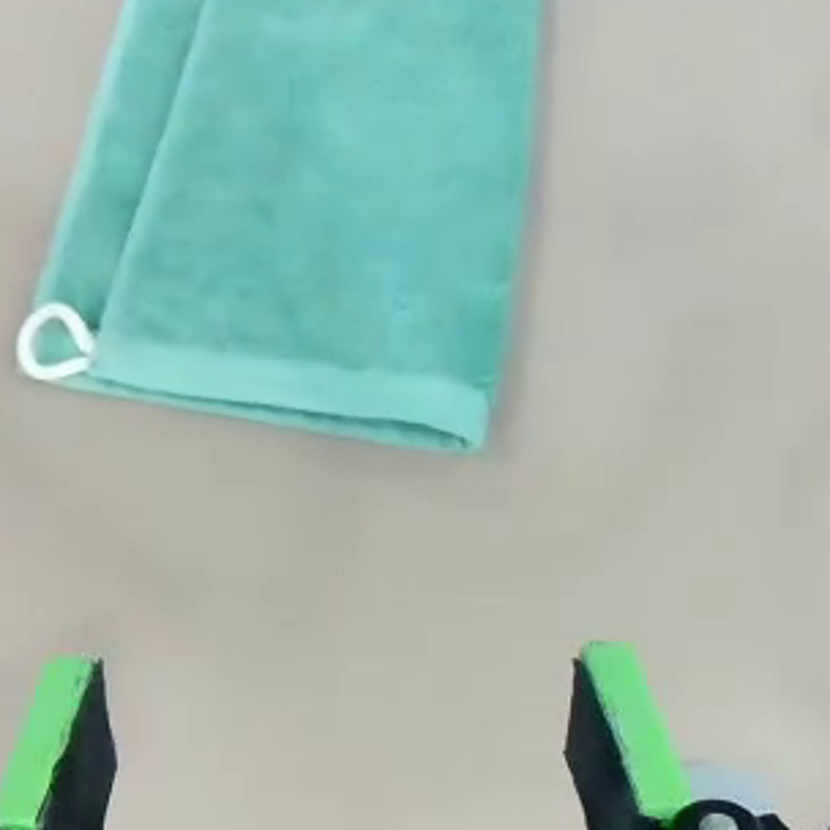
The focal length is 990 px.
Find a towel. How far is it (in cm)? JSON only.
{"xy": [301, 116], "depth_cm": 41.6}
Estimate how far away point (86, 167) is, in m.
0.40
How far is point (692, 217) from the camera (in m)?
0.42
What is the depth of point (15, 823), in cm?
10.0
